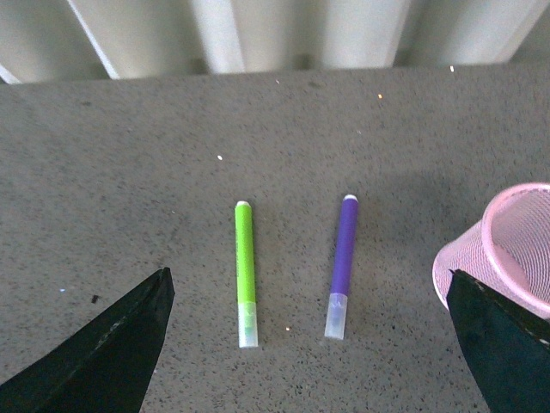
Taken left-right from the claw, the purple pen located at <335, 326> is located 41 mm right.
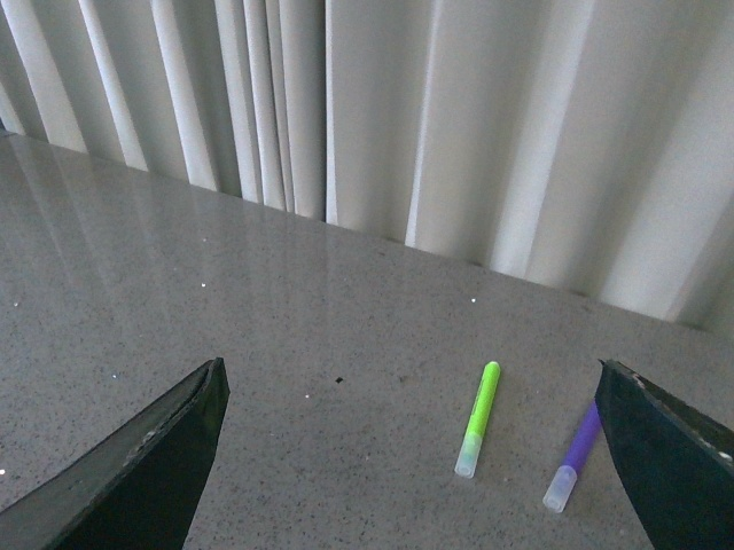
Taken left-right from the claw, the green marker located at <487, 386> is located 109 mm right.
